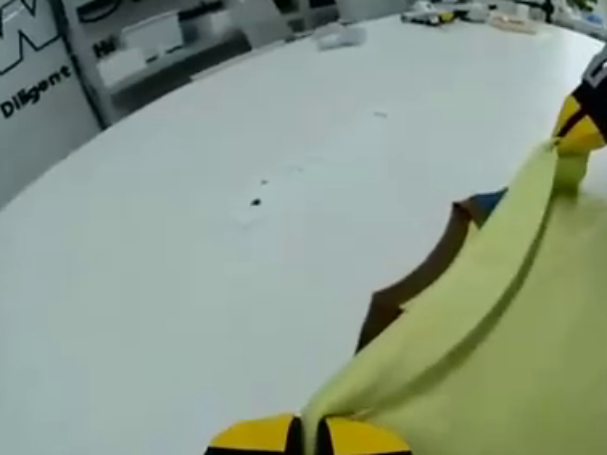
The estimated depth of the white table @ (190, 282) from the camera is 0.275 metres.
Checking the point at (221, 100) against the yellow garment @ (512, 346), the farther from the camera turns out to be the point at (221, 100).
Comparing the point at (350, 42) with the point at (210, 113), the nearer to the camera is the point at (210, 113).
